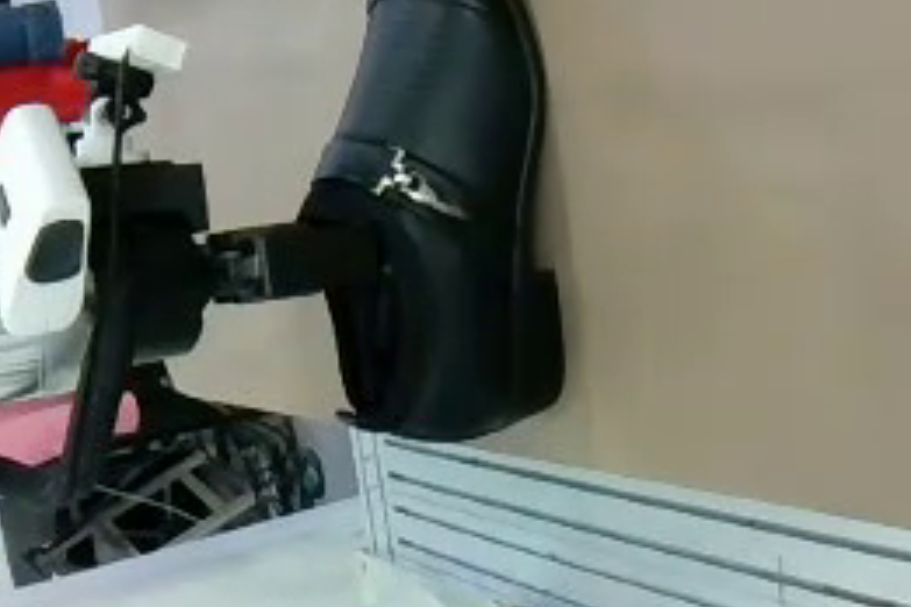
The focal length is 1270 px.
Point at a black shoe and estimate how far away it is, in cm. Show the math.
Pixel: (452, 347)
Edges: (321, 160), (537, 144)
Size in pixels = sqrt((537 - 321)**2 + (160 - 144)**2) = 217 px
Real size ~ 9.9 cm
Depth = focal length * real size / size in pixels = 1270 * 9.9 / 217 = 57.9 cm
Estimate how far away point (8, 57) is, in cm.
184.8
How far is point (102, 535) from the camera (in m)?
3.745
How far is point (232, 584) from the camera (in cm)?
215.6
